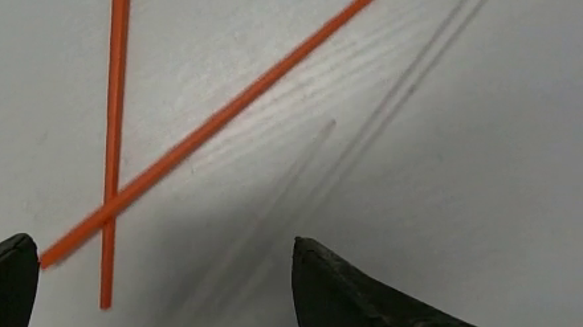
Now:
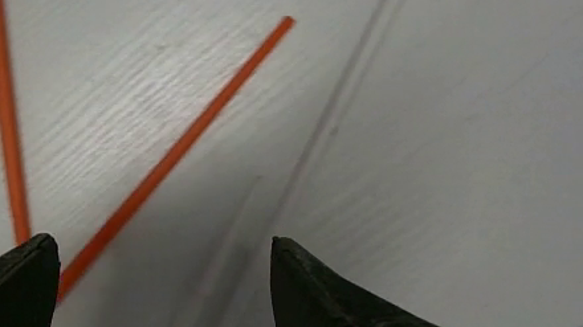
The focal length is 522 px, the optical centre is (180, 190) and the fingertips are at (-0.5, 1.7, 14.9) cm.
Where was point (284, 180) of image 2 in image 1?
[356, 128]
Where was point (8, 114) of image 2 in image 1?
[120, 32]
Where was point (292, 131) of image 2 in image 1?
[372, 84]
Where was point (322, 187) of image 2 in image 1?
[392, 141]
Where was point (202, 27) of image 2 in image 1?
out of view
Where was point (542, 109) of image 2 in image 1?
out of view
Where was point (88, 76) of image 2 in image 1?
[195, 6]
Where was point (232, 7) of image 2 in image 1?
out of view
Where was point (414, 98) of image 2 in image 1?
[499, 72]
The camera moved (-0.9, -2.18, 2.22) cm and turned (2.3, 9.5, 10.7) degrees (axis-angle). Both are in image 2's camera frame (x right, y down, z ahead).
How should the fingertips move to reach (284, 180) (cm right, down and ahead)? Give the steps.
Same point in image 1: (356, 128)
Lens distortion: small
With the camera's turn undone = (356, 128) rotated by (-2.3, -9.5, -10.7) degrees = (252, 129)
Disparity in y = 129 - 180 = -51 px
Pixels from centre = 129 - 190 = -61 px
Depth = (focal length × move down - pixels from centre × move ahead) / disparity = (522 × (-2.18) - (-61) × 2.22) / (-51) = (-1137.96 - (-135.42)) / (-51) = -1002.54 / (-51) = 19.7 cm
Right of the camera = (x - centre x) × depth / focal length = (284 - 180) × 19.7 / 522 = 3.9 cm
Down from the camera = (y - centre y) × depth / focal length = (180 - 190) × 19.7 / 522 = -0.4 cm
From the fingertips = (right, down, depth) - fingertips = (3.9, -0.4, 19.7) - (-0.5, 1.7, 14.9) = (4.4, -2.1, 4.8) cm
Between the fingers? no
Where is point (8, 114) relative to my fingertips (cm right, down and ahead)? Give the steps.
Same point in image 1: (120, 32)
Lens distortion: small
With the camera's turn undone = (120, 32) rotated by (-2.3, -9.5, -10.7) degrees = (4, 71)
Disparity in y = 71 - 114 = -43 px
Pixels from centre = 71 - 190 = -119 px
Depth = (focal length × move down - pixels from centre × move ahead) / disparity = (522 × (-2.18) - (-119) × 2.22) / (-43) = (-1137.96 - (-264.18)) / (-43) = -873.78 / (-43) = 20.3 cm
Right of the camera = (x - centre x) × depth / focal length = (8 - 180) × 20.3 / 522 = -6.7 cm
Down from the camera = (y - centre y) × depth / focal length = (114 - 190) × 20.3 / 522 = -3.0 cm
From the fingertips = (right, down, depth) - fingertips = (-6.7, -3.0, 20.3) - (-0.5, 1.7, 14.9) = (-6.2, -4.7, 5.4) cm
Between the fingers? no
